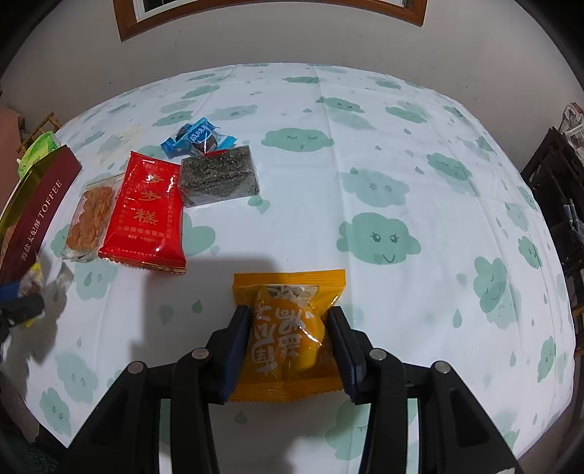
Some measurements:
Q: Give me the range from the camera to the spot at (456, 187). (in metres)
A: Roughly 0.185 m
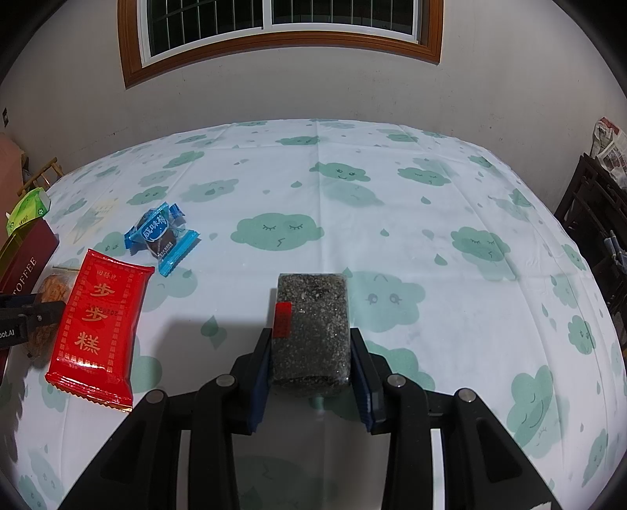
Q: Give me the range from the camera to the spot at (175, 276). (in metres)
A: Roughly 0.158 m
